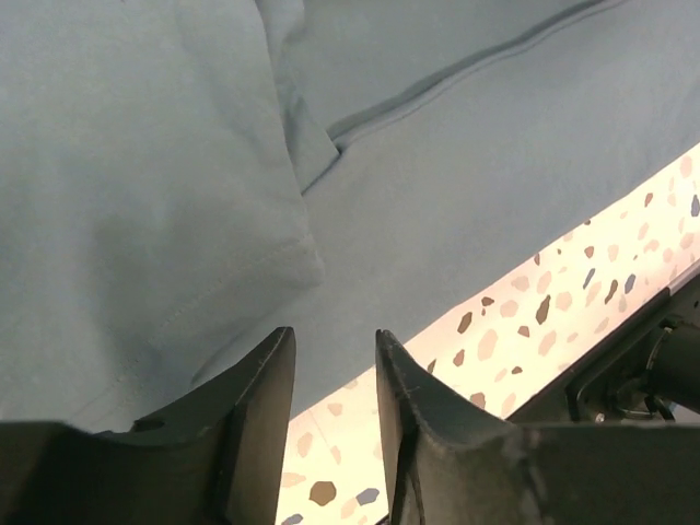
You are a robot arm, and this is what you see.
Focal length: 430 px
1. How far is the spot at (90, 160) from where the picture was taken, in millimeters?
142 mm
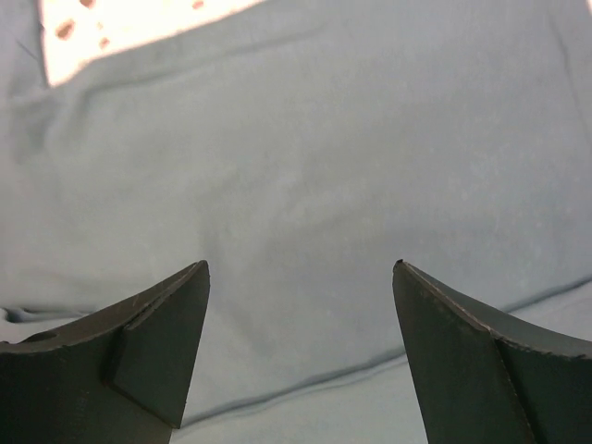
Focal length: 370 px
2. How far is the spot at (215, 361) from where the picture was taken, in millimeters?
270 mm
